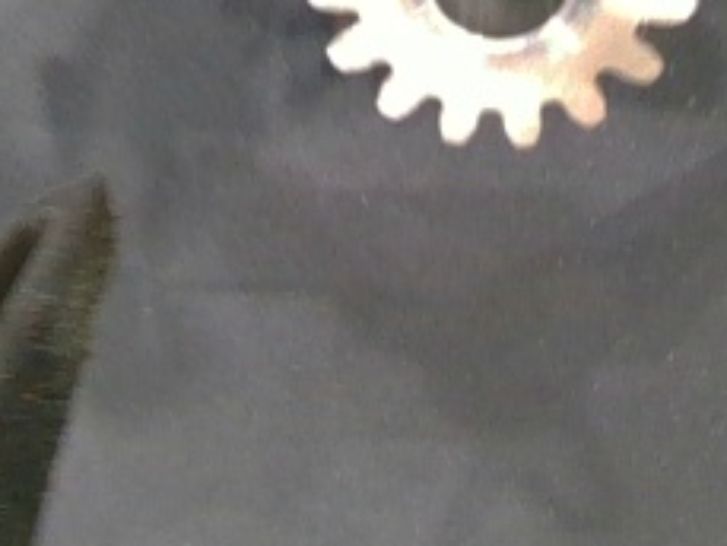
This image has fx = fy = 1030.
Operator: how far away is the surface at (x=223, y=188) from the surface at (x=446, y=166)
Answer in a sentence.
Robot: The segment joining the surface at (x=446, y=166) and the surface at (x=223, y=188) has a length of 3.5 cm.
Operator: Report the depth value at the surface at (x=553, y=385). Answer in a sentence.
Robot: The distance between the camera and the surface at (x=553, y=385) comes out to 17.8 cm.
Operator: What is the depth value of the surface at (x=560, y=153)? Answer in a sentence.
Robot: In this image, the depth of the surface at (x=560, y=153) is roughly 15.0 cm.
Operator: how far away is the surface at (x=163, y=128) from the camera in this shot
Answer in a sentence.
Robot: Looking through the camera, the surface at (x=163, y=128) is about 15.4 cm away.
